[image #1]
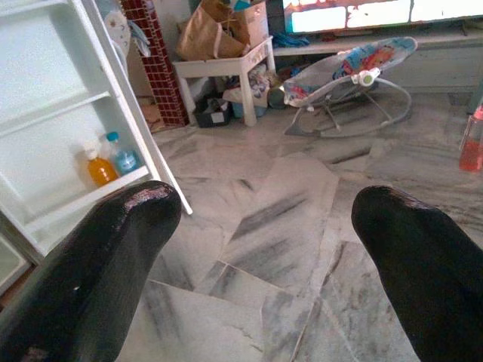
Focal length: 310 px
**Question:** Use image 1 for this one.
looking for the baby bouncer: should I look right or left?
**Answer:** right

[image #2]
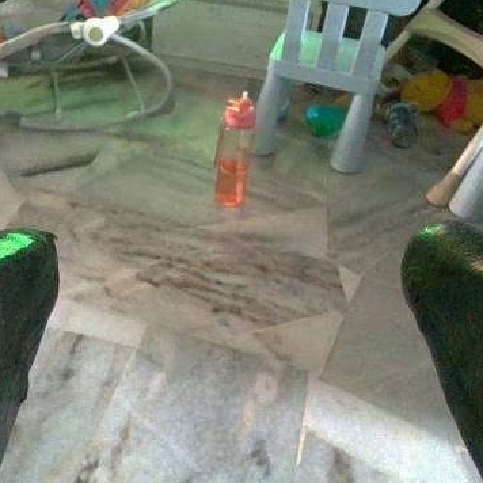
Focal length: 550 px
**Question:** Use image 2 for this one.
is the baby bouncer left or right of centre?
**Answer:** left

